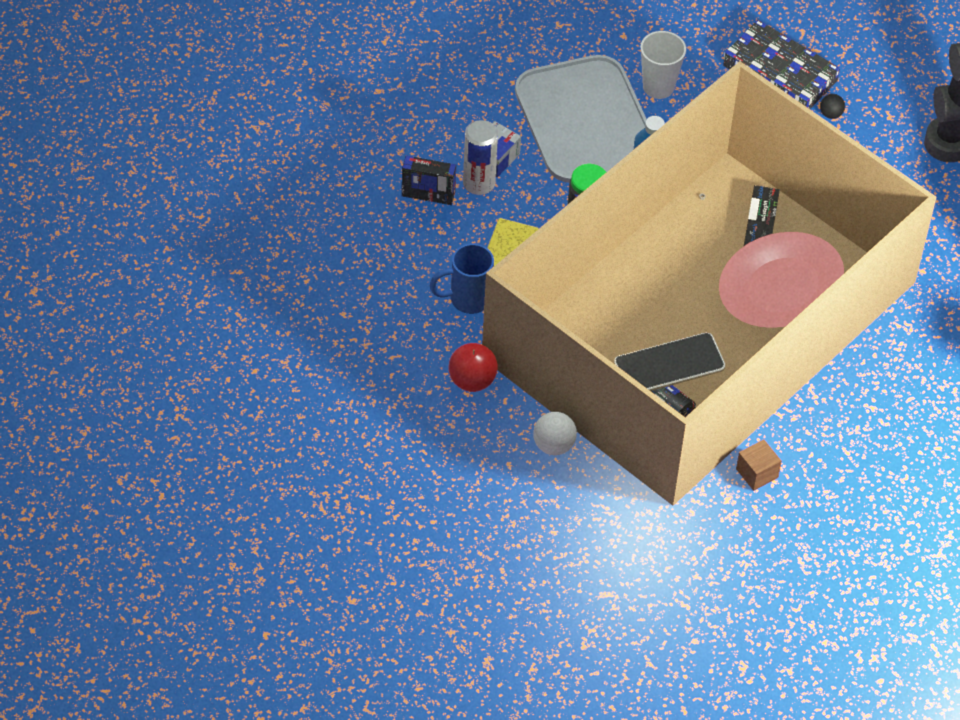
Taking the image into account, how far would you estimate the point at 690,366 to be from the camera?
4682mm

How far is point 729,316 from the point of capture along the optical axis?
484.0 cm

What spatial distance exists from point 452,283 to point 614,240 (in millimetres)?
284

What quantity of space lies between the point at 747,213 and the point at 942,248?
0.322 m

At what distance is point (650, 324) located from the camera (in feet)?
15.830

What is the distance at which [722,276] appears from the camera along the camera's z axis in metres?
4.833

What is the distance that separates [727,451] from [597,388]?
24.7 cm

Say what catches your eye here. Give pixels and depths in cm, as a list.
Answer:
- block [758,465]: 461.9 cm
- cup [661,63]: 511.4 cm

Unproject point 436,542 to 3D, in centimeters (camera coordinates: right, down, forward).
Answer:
(-6.6, 27.5, 457.5)

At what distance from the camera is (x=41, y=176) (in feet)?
16.288

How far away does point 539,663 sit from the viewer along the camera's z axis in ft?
14.624

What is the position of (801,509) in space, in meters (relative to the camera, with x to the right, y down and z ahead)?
(0.491, 0.228, 4.632)

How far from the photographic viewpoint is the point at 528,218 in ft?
16.231

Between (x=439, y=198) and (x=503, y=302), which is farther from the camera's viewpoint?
(x=439, y=198)

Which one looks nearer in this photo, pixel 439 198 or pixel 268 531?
pixel 268 531

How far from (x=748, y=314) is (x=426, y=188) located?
0.574 metres

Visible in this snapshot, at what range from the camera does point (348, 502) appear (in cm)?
461.2

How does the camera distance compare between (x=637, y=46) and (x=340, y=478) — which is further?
(x=637, y=46)
